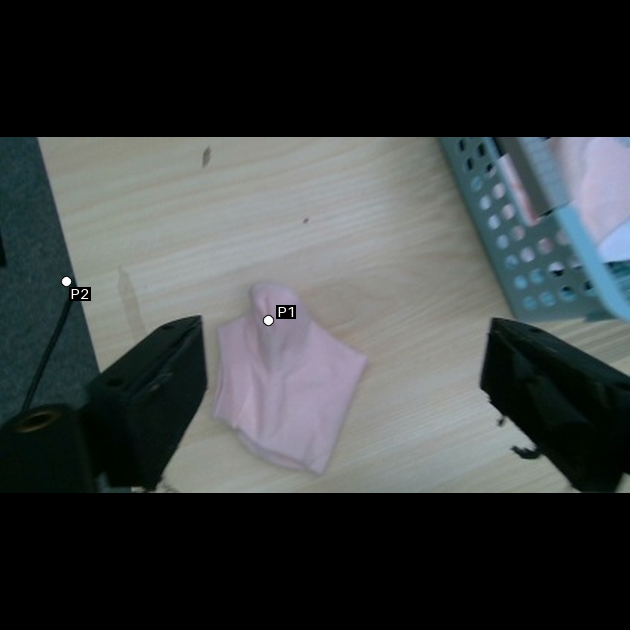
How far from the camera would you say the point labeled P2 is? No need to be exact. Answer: ~84 cm.
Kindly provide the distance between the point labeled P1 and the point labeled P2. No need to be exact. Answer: ~88 cm.
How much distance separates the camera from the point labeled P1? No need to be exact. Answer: ~22 cm.
